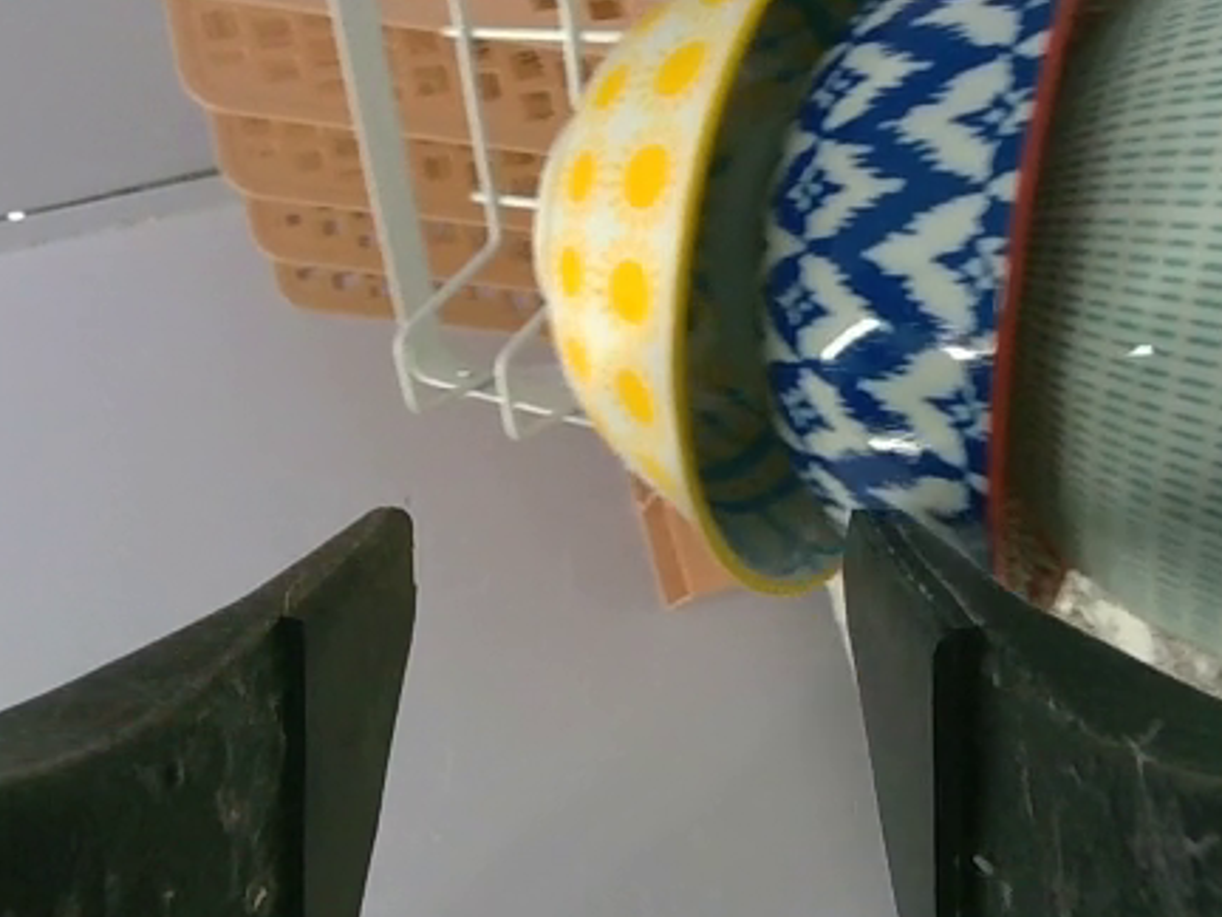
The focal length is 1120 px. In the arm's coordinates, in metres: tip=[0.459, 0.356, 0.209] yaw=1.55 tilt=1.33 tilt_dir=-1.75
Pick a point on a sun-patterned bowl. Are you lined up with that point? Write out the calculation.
Sun-patterned bowl: at (654, 191)
Going straight down, the gripper lands at: (825, 491)
Gap right in the picture ≈ -0.031 m
Gap up in the picture ≈ 0.032 m
Picture right, in the arm's axes = (cos(yaw), sin(yaw)) = (cos(1.55), sin(1.55)) = (0.021, 1.000)
Picture up, in the arm's axes = (-sin(yaw), cos(yaw)) = (-1.000, 0.021)
Move = gap right × picture right + gap up × picture up = -0.031 × (0.021, 1.000) + 0.032 × (-1.000, 0.021) = (-0.033, -0.030) m
Goal = tip + move = (0.459, 0.356) + (-0.033, -0.030) = (0.426, 0.326) m
Length of the move = √((-0.033)² + (-0.030)²) = 0.045 m
Lined up (within 0.02 m)? 0.045 ≥ 0.02, so no
